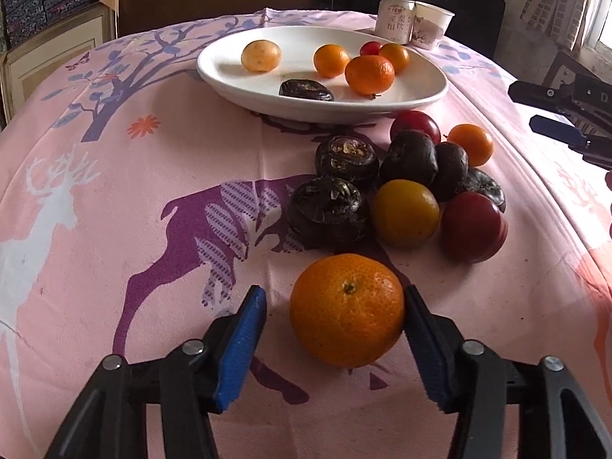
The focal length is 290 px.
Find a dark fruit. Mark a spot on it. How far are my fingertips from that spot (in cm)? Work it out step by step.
Where the fingertips would meet: at (331, 296), depth ~ 13.1 cm
Dark fruit: at (348, 157), depth ~ 17.3 cm
Ahead = object depth - fingertip depth = 17.3 - 13.1 = 4.2 cm
Right of the fingertips ~ 1.0 cm
Down from the fingertips ~ -7.3 cm
Straight-line distance = sqrt(ahead**2 + right**2 + down**2) = sqrt(4.2**2 + 1.0**2 + (-7.3)**2) = 8.5 cm
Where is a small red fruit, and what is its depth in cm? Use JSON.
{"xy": [407, 119], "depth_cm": 19.6}
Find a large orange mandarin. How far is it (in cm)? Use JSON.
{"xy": [348, 300], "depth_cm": 9.5}
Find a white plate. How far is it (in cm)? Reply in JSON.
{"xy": [420, 86], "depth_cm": 27.8}
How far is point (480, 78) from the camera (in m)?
0.371
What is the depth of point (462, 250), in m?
0.144
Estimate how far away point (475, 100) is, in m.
0.316
